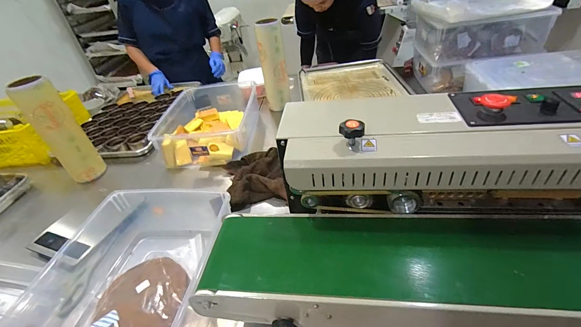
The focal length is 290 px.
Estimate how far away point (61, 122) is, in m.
0.779
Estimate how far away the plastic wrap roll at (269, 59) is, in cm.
106.3
